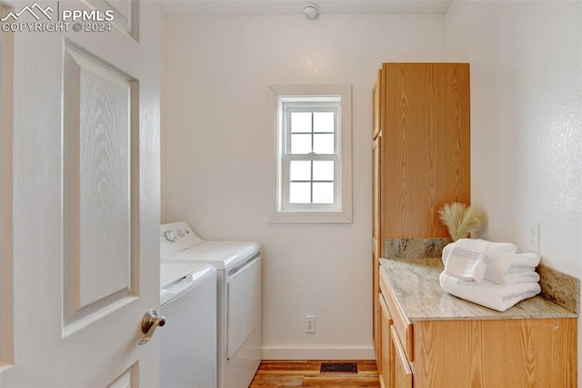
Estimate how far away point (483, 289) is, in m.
1.219
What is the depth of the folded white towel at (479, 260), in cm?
124.0
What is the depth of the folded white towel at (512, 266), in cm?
121.5
